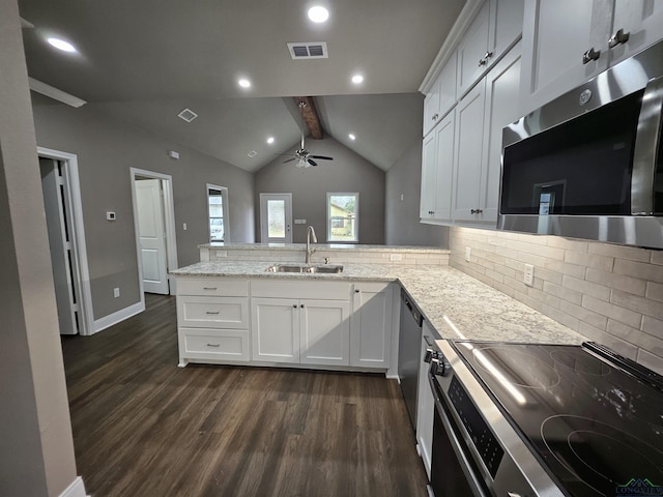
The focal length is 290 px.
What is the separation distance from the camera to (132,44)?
1.92 meters

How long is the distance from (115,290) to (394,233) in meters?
4.84

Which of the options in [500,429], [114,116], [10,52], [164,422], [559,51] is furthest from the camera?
[114,116]

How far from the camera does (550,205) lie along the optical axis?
82 cm

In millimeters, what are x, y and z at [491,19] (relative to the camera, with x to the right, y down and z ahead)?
(759, -1088, 1354)

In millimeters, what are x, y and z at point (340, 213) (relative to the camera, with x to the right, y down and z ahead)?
(256, -1010, 8305)

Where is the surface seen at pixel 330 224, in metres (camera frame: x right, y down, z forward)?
(-0.02, -0.71, 8.36)

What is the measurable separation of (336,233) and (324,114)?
3.32 meters

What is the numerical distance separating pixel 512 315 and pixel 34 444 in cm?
224

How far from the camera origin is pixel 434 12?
1.60m

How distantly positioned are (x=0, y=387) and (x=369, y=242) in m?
7.47

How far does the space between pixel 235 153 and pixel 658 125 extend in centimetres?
668

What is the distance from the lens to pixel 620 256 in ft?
3.36

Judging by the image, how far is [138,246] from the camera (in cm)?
394

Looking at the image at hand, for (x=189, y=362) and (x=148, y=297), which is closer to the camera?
(x=189, y=362)

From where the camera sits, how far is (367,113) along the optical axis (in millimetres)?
4488

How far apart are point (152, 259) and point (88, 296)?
1.57m

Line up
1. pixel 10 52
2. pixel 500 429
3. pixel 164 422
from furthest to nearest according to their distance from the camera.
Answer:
pixel 164 422 → pixel 10 52 → pixel 500 429

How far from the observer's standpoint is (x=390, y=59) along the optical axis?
6.82 ft

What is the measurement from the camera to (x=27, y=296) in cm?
115

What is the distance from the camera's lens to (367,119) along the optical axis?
4.76 meters

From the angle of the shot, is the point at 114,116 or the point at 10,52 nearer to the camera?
the point at 10,52

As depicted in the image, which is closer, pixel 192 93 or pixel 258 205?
pixel 192 93
